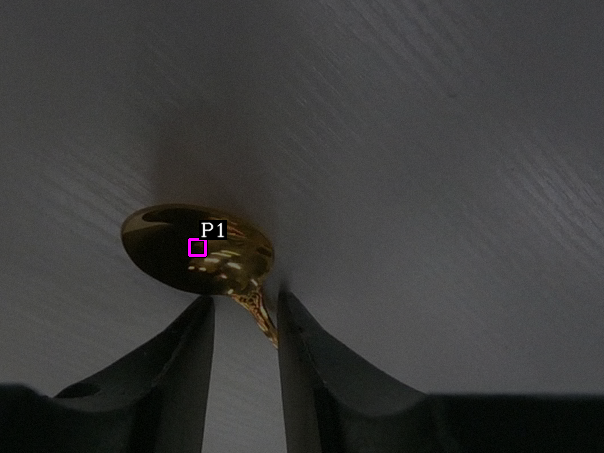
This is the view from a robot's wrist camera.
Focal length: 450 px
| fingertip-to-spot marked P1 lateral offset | Left 1.2 centimeters |
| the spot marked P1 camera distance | 12.4 centimeters |
